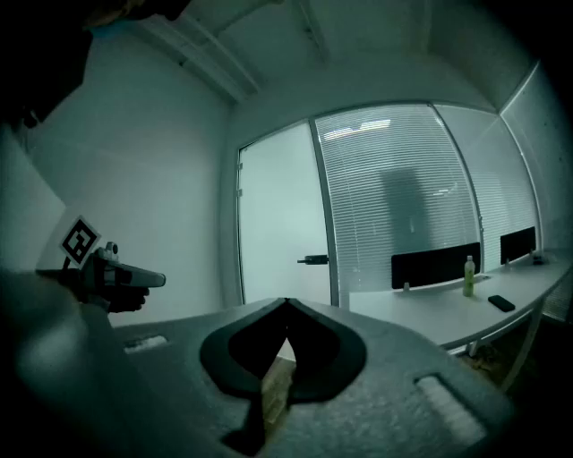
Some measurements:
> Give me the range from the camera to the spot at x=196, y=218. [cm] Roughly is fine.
I'd estimate 125 cm.
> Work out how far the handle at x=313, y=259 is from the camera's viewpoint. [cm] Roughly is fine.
That's 102 cm.
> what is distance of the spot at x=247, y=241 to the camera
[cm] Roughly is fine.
131 cm.
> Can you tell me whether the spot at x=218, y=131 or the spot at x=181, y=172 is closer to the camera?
That would be the spot at x=181, y=172.
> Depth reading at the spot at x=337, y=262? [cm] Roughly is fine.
Around 93 cm.
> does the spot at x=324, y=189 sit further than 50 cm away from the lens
yes
